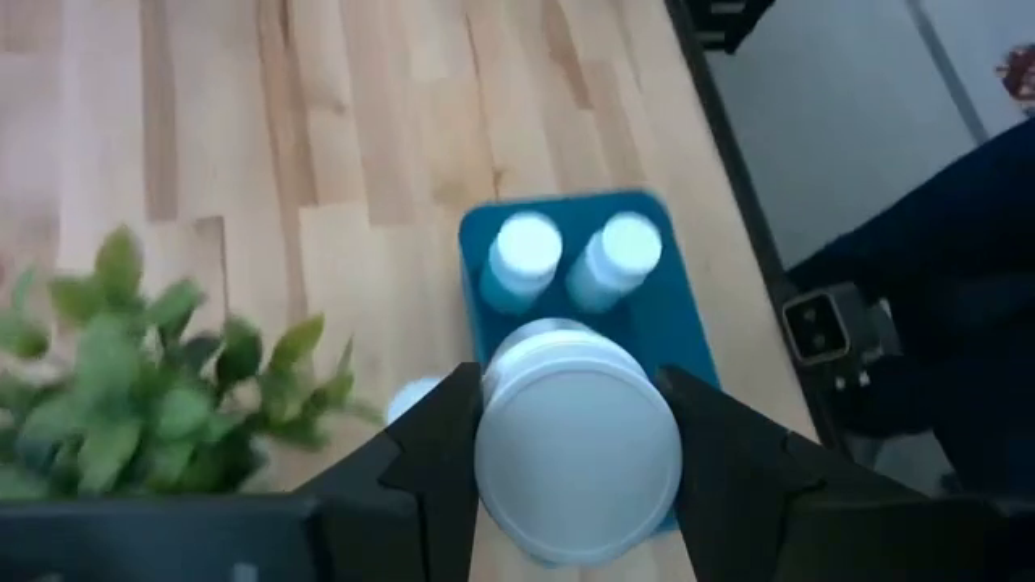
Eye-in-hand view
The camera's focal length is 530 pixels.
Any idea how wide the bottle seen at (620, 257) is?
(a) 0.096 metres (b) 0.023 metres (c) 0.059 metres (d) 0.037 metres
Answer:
(d)
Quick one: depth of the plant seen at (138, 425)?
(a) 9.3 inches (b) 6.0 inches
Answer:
(b)
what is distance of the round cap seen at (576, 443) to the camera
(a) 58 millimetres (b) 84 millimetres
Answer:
(b)
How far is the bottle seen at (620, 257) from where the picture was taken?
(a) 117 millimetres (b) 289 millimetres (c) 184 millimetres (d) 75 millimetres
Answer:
(b)
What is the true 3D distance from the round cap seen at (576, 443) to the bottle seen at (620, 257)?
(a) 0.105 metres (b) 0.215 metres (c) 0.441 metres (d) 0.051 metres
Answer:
(b)
